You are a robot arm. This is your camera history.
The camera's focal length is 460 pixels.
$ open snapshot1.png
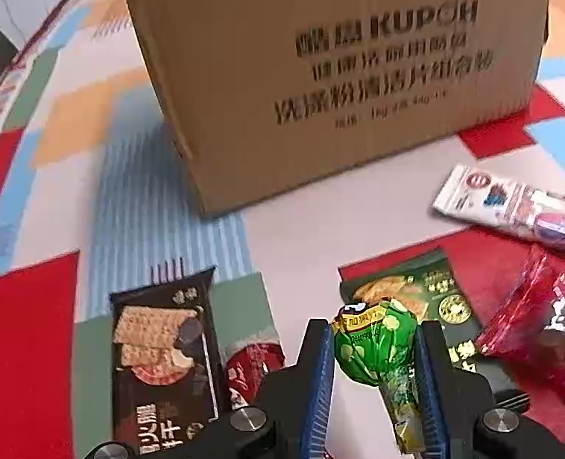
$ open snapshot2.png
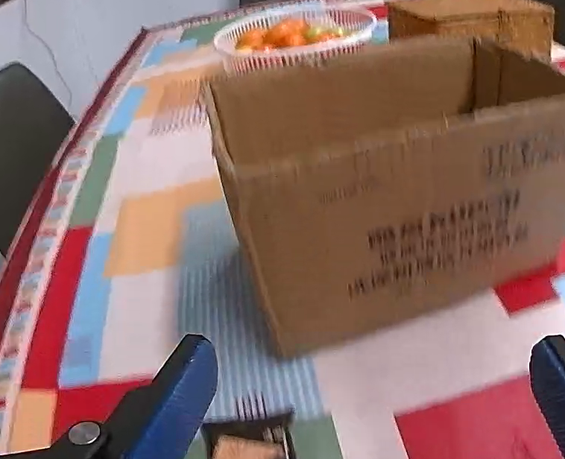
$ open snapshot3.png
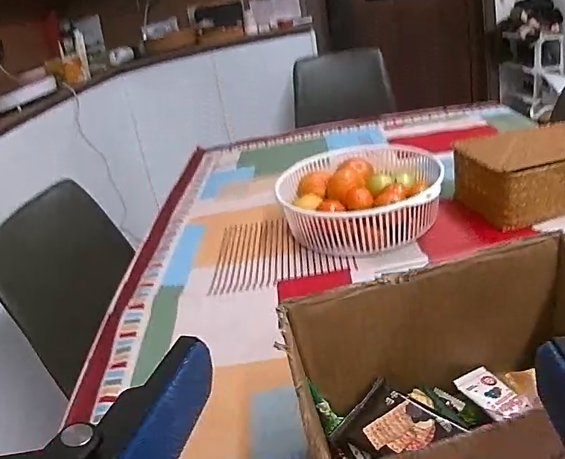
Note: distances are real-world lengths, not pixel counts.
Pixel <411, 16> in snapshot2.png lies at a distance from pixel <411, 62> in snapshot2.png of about 13.6 in.
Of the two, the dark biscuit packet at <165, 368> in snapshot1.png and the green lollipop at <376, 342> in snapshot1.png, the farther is the dark biscuit packet.
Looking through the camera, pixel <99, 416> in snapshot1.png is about 7.7 in away.
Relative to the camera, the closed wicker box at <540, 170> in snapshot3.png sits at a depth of 22.1 in.
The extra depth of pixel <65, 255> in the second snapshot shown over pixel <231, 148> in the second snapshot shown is 3.5 in.
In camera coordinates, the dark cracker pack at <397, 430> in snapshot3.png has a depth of 12.1 in.
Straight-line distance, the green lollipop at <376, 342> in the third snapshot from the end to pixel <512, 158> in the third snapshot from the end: 7.8 in.
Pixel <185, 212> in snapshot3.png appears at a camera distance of 35.2 in.
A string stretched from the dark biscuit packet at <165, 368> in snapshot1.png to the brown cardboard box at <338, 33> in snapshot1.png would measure 6.8 in.
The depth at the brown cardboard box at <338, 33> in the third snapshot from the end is 8.1 in.
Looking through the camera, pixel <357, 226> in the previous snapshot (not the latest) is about 9.7 in away.
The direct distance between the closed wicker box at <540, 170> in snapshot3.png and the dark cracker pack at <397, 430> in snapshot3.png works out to 17.3 in.
